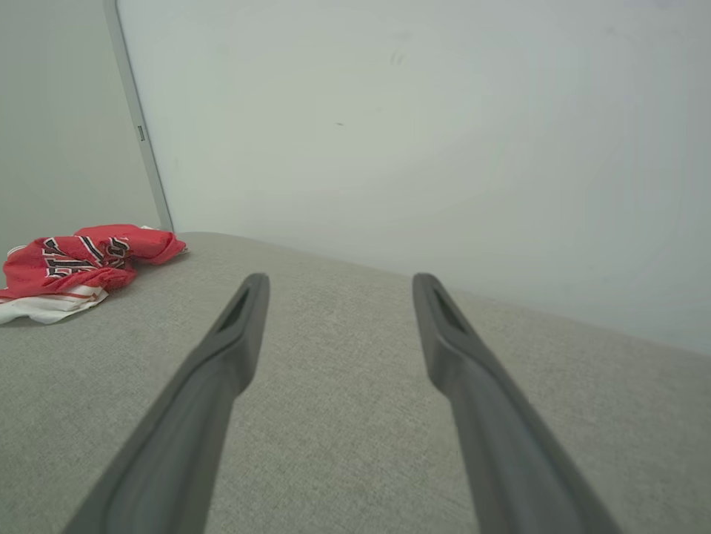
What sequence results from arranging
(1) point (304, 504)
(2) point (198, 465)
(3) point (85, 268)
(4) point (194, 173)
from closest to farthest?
(2) point (198, 465), (1) point (304, 504), (3) point (85, 268), (4) point (194, 173)

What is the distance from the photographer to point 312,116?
2.064 ft

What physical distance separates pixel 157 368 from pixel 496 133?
48.4cm

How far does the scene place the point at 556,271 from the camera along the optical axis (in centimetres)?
51.8

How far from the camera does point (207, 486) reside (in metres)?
0.064

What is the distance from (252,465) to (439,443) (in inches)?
4.52

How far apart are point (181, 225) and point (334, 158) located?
0.587 m

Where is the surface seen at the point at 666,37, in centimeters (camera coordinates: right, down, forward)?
(32.4, -23.8, 36.7)

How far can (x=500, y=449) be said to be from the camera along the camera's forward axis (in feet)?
0.210

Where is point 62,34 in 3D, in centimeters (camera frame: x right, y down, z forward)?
(-61.5, -48.9, 69.4)

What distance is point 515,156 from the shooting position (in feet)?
1.599

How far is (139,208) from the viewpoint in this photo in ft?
3.070

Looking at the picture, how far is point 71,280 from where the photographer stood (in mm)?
369

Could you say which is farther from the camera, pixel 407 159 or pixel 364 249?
pixel 364 249

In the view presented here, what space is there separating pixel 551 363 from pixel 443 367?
0.830 ft

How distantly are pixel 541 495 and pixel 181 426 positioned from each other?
2.39 inches

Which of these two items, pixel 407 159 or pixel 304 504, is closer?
pixel 304 504

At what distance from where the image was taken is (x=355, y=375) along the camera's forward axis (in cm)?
27.8

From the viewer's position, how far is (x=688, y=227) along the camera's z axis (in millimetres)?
420

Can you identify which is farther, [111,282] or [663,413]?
[111,282]

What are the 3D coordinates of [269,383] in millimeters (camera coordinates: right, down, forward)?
(-65, 88, 271)

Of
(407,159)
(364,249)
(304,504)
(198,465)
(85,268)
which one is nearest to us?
(198,465)

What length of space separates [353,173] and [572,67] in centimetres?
33.9
